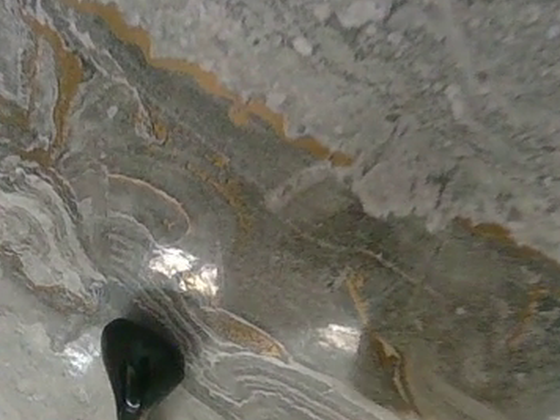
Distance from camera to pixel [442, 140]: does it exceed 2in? yes
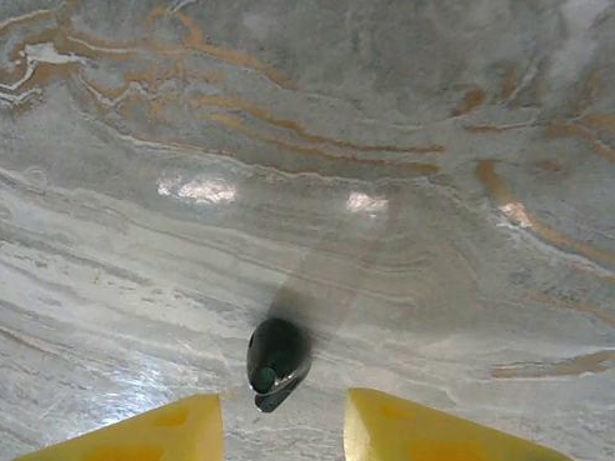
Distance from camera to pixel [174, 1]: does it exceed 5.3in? no
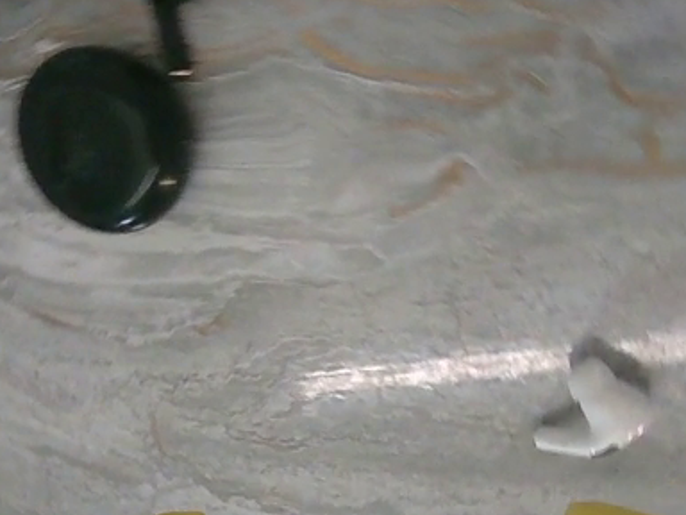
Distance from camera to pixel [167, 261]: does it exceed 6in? yes
